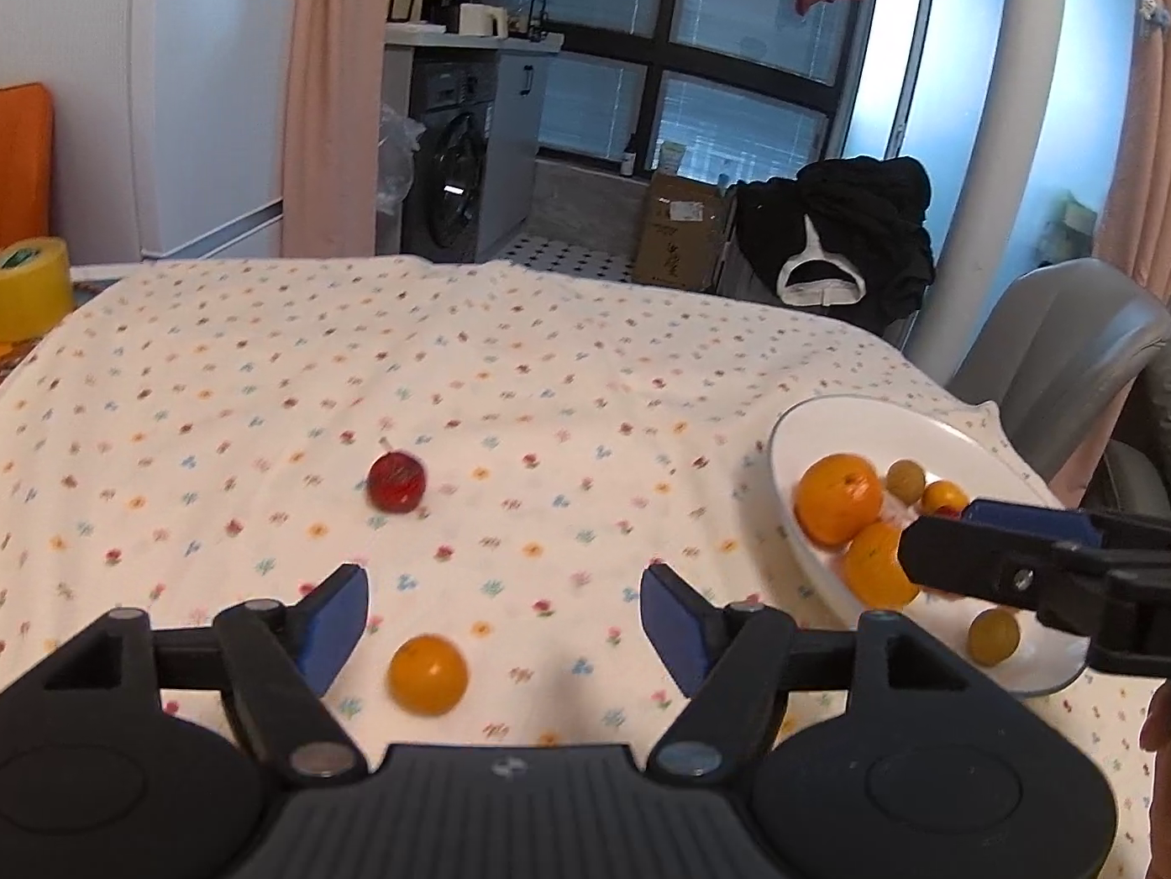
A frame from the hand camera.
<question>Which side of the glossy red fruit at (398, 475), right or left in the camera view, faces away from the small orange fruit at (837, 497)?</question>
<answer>Left.</answer>
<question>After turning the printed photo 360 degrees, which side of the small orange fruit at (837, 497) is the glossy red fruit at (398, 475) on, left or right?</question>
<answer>Left.</answer>
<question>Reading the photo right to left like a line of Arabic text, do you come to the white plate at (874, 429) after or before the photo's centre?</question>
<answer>Before.</answer>
